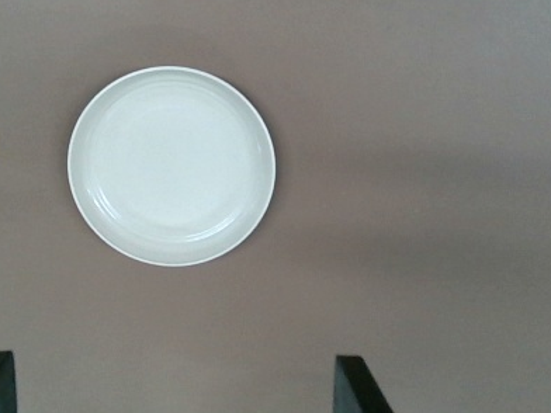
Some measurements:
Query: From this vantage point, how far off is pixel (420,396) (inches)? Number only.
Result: 25.4
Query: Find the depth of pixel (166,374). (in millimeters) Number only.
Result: 614
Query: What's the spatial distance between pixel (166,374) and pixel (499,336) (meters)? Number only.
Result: 0.367
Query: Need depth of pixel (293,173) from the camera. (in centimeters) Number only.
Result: 54.7
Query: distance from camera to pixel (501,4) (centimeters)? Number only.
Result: 50.9
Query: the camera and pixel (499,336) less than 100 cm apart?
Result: Yes
